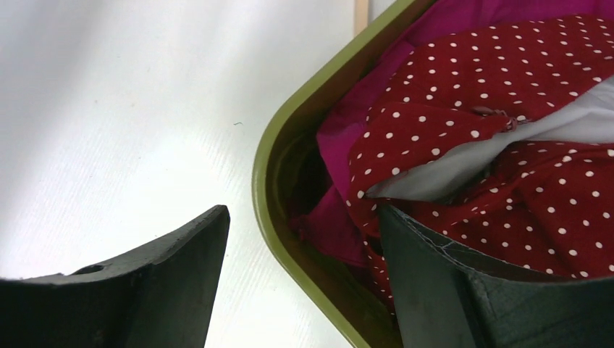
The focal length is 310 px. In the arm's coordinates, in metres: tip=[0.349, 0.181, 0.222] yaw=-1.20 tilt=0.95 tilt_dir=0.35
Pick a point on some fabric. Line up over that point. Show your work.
Fabric: at (482, 86)
Spot straight below the gripper: (300, 203)
Gap right in the image ≈ 0.103 m
Gap up in the image ≈ 0.068 m
Image right, in the arm's axes = (cos(yaw), sin(yaw)) = (cos(-1.20), sin(-1.20)) = (0.362, -0.932)
Image up, in the arm's axes = (-sin(yaw), cos(yaw)) = (0.932, 0.362)
Move = gap right × image right + gap up × image up = 0.103 × (0.362, -0.932) + 0.068 × (0.932, 0.362) = (0.101, -0.071) m
Goal = tip + move = (0.349, 0.181) + (0.101, -0.071) = (0.450, 0.110) m
Distance to move = √(0.101² + (-0.071)²) = 0.123 m
Lined up before the move (within 0.02 m)? 0.123 ≥ 0.02, so no
